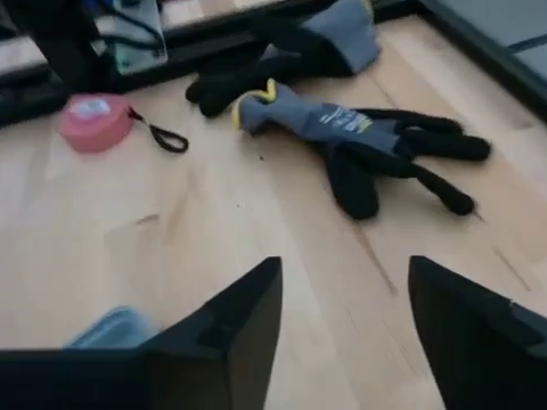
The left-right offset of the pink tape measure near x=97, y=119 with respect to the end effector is 20.6 cm left.
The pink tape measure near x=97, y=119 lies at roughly 33.5 cm from the camera.
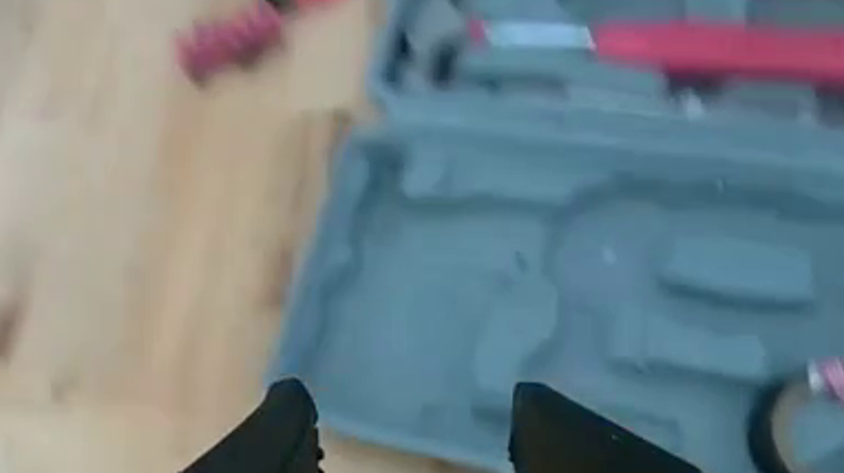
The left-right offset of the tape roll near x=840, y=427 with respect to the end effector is 14.2 cm right.
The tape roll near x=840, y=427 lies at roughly 22.3 cm from the camera.
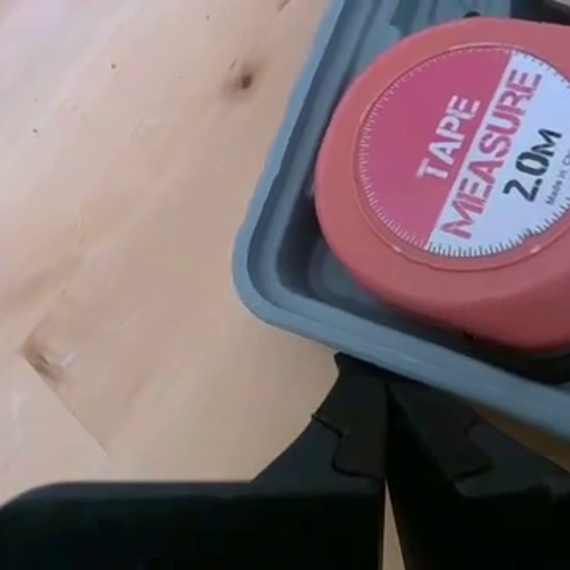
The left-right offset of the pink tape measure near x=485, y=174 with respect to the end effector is 1.4 cm right.
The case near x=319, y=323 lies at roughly 9.6 cm from the camera.
